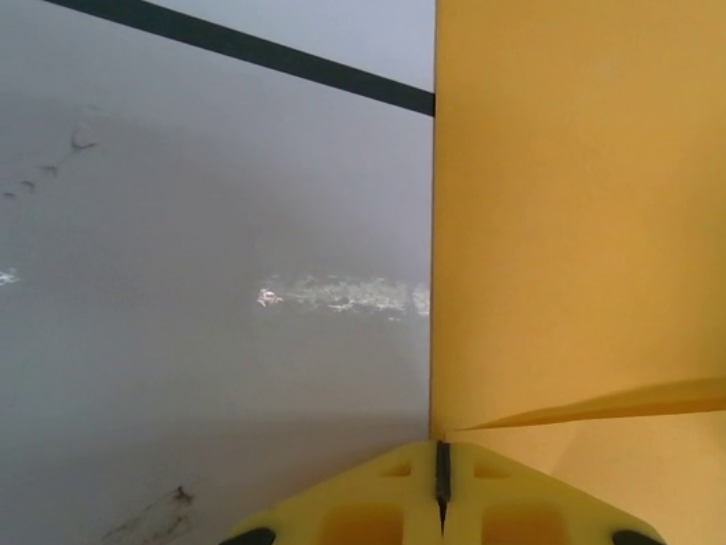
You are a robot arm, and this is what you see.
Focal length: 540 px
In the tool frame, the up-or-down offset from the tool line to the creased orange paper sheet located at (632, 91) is 0.057 metres up.
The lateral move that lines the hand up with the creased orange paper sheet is 0.038 metres to the right.
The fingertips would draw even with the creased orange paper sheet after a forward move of 0.047 metres.
